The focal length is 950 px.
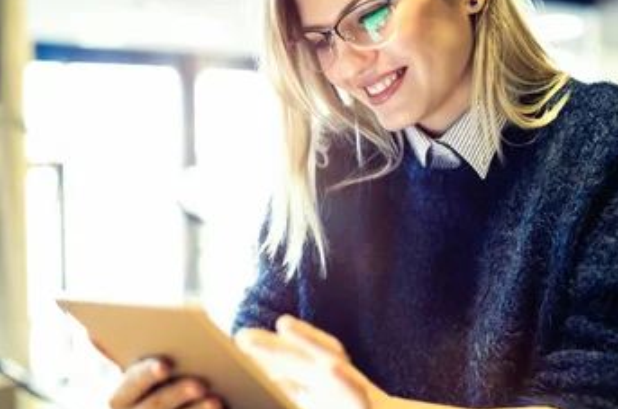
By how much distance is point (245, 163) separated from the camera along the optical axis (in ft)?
35.7

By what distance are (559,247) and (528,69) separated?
306 millimetres

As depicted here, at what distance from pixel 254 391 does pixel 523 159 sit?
1.99 feet

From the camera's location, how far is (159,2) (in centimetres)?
801

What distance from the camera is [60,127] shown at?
9597 millimetres

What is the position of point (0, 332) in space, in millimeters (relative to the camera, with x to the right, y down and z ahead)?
(-1505, 625, 4614)

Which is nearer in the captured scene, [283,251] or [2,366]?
[283,251]

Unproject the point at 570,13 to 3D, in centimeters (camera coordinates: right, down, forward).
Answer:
(244, -179, 890)

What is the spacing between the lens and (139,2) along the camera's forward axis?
26.1 feet

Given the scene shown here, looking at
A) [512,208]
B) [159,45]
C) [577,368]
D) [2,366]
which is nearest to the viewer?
[577,368]

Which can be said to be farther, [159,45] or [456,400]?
[159,45]

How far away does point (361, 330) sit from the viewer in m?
1.43

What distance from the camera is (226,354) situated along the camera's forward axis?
82 centimetres

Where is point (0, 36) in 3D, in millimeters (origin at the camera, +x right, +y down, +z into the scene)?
(-1512, -821, 4584)

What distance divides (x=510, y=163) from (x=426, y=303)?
0.76 ft

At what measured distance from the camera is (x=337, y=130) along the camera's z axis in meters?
1.51

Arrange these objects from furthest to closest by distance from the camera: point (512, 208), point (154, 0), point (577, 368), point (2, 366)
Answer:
1. point (154, 0)
2. point (2, 366)
3. point (512, 208)
4. point (577, 368)

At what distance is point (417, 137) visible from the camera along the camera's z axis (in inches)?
55.1

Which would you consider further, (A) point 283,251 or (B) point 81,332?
(A) point 283,251

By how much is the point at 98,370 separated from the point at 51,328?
3.81 ft

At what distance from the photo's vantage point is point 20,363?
15.2ft

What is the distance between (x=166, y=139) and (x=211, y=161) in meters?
0.64

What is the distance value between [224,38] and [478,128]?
917 cm
